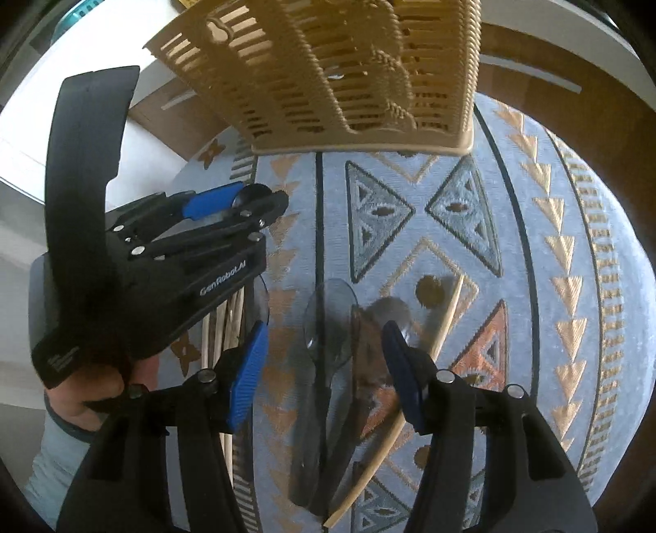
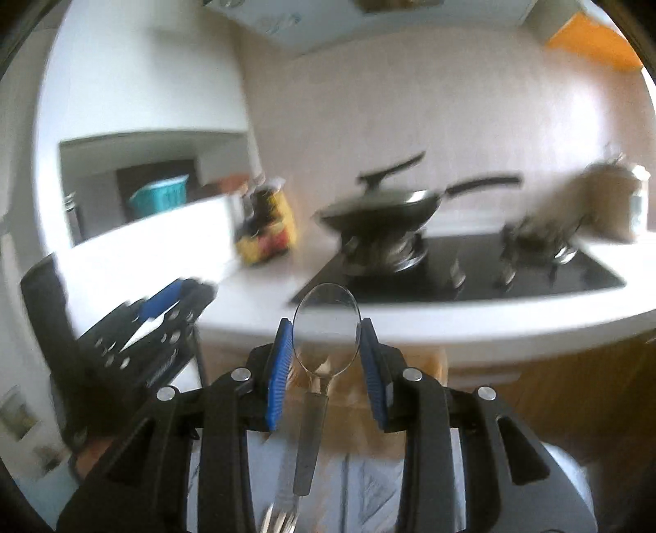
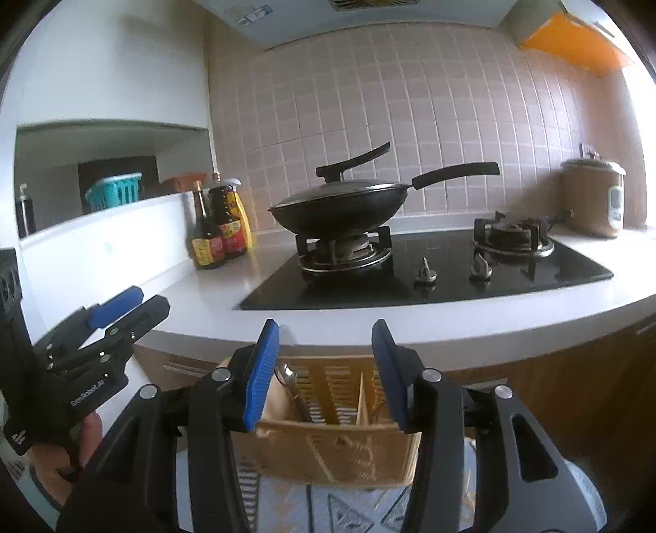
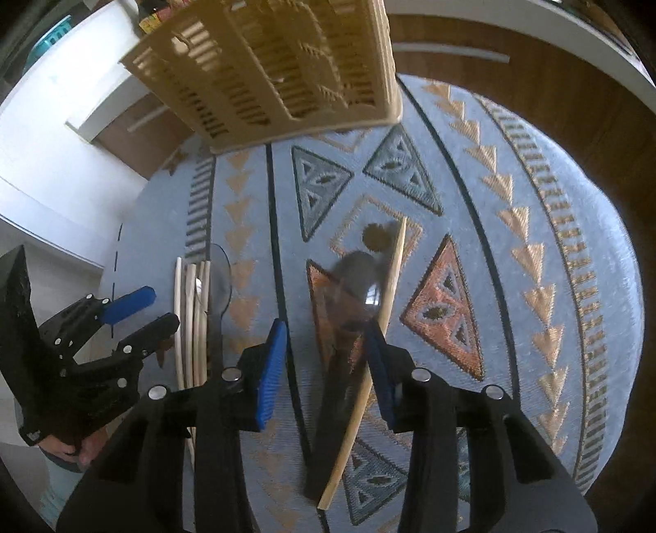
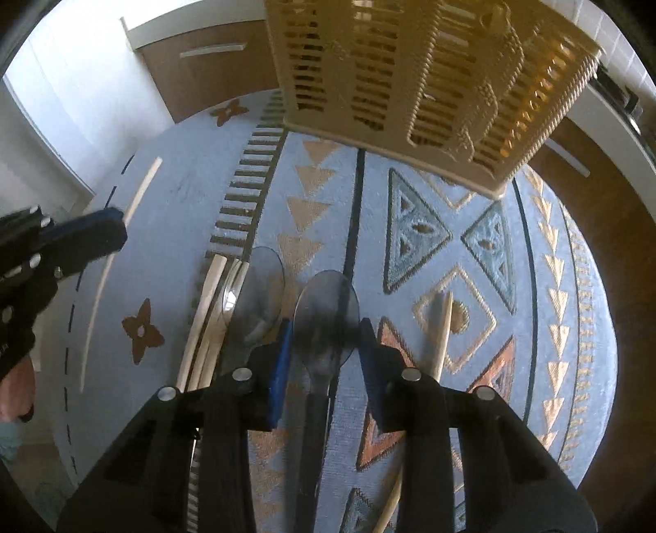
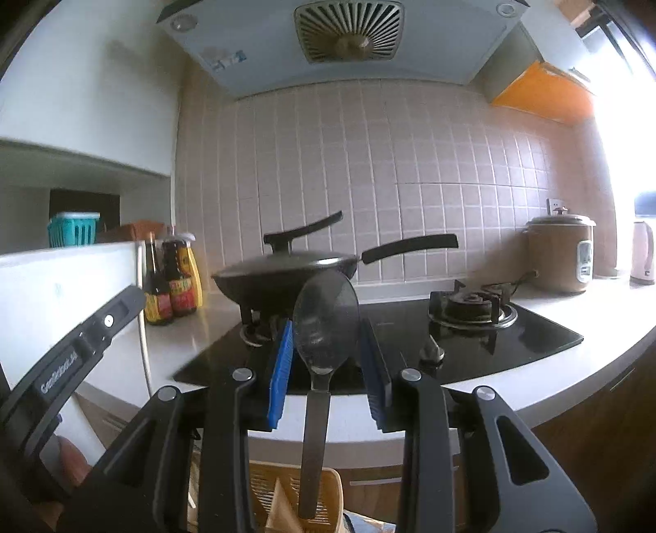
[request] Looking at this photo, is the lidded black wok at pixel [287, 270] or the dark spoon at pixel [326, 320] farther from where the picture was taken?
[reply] the lidded black wok
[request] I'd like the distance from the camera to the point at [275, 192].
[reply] approximately 0.778 m
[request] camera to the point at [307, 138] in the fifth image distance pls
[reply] approximately 0.174 m
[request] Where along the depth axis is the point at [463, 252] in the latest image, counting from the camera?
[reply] approximately 0.748 m
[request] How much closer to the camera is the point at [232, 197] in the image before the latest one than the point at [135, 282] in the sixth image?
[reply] 0.440 m
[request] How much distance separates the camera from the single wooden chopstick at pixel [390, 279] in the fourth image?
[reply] approximately 0.141 m
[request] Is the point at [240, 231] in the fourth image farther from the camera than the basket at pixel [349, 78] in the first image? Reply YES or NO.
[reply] YES
